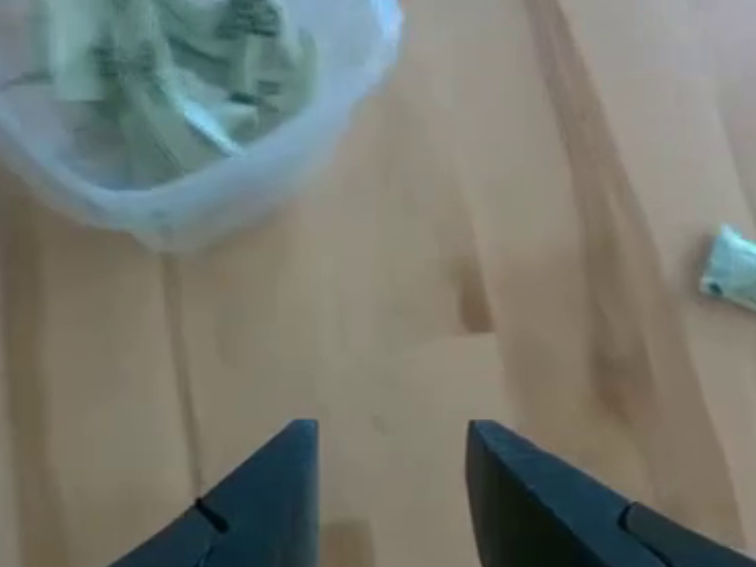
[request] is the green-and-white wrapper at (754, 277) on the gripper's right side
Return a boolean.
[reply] true
